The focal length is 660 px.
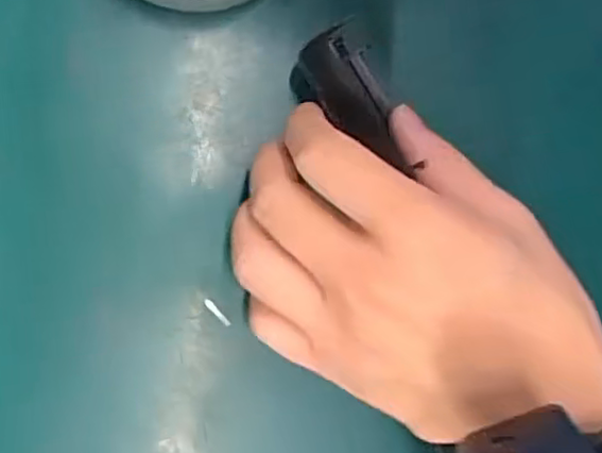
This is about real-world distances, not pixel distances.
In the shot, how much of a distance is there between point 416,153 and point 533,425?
0.108 meters

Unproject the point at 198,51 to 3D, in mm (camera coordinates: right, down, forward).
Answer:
(-49, -85, 313)

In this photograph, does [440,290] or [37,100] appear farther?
[37,100]

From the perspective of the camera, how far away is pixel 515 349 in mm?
252

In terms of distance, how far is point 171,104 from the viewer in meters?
0.311

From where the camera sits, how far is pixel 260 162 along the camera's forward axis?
0.277 metres

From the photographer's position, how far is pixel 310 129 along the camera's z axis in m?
0.264

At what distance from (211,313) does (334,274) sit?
0.076m

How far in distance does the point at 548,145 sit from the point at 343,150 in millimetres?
146

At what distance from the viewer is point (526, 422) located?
23.3cm

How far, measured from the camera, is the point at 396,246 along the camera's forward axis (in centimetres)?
24.6

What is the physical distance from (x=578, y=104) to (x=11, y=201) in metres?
0.281

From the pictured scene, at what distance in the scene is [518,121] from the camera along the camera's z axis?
14.30 inches

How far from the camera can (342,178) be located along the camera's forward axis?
0.254 meters

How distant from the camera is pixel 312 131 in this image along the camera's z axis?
10.35 inches

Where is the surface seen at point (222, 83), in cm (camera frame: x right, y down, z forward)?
(-3.8, -6.9, 31.5)

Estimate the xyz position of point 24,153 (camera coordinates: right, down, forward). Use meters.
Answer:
(-0.127, -0.033, 0.289)

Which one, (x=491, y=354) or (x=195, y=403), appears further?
(x=195, y=403)

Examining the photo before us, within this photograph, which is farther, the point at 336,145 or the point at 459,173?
the point at 459,173

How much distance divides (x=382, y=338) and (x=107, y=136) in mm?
148

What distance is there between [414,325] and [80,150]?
0.529ft
